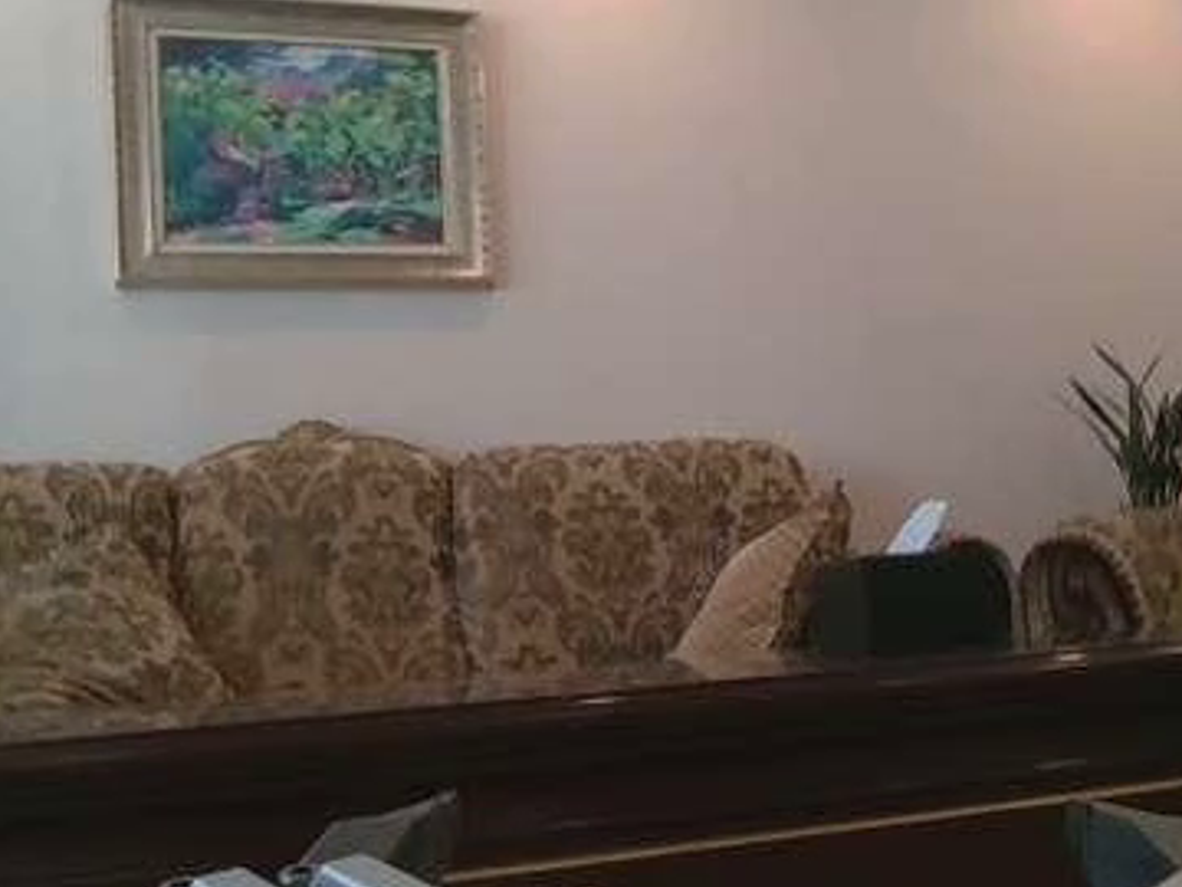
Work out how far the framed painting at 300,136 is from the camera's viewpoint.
113.0in
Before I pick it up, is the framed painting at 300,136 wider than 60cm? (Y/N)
Y
